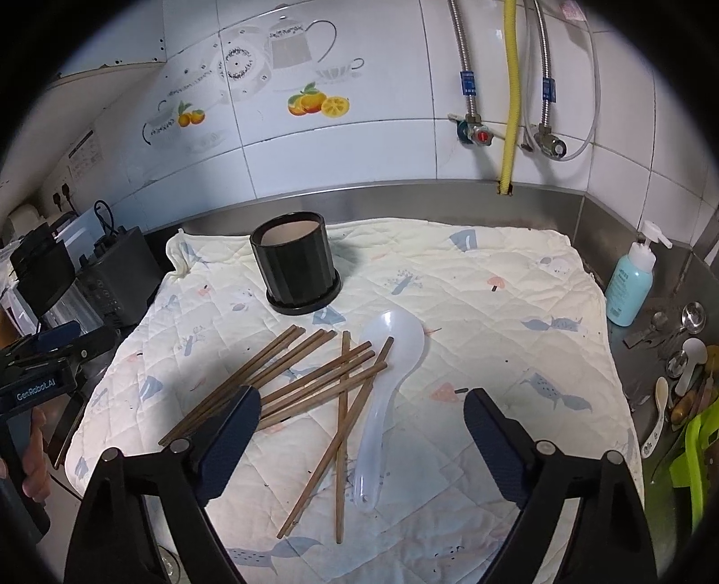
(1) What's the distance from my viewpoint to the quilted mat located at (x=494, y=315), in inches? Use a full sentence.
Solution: Measured from the camera, the quilted mat located at (x=494, y=315) is 12.9 in away.
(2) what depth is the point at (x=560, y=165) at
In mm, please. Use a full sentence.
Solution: Relative to the camera, the point at (x=560, y=165) sits at a depth of 360 mm.
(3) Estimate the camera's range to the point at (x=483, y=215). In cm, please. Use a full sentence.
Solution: From the viewpoint of this photo, the point at (x=483, y=215) is 43.2 cm away.
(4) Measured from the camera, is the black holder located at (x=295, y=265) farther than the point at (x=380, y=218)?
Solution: no
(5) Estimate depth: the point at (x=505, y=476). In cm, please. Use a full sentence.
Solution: The range from the camera to the point at (x=505, y=476) is 6.5 cm.
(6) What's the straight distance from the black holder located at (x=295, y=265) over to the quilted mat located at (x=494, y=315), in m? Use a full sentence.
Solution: The actual distance between the black holder located at (x=295, y=265) and the quilted mat located at (x=494, y=315) is close to 0.260 m.
